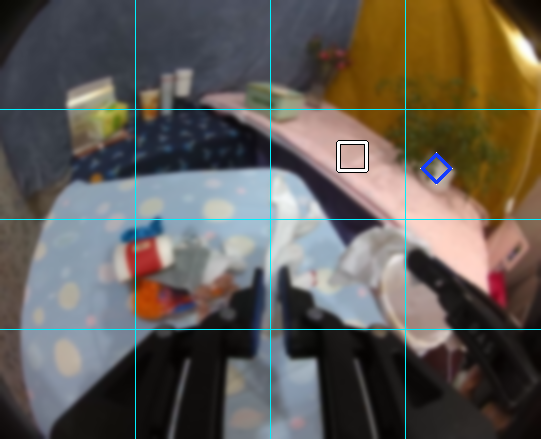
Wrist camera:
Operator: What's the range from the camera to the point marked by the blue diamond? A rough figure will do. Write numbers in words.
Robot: fifty-nine centimetres
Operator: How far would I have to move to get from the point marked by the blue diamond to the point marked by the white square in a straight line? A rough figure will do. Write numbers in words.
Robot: thirty-six centimetres
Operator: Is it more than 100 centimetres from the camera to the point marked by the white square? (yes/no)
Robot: no
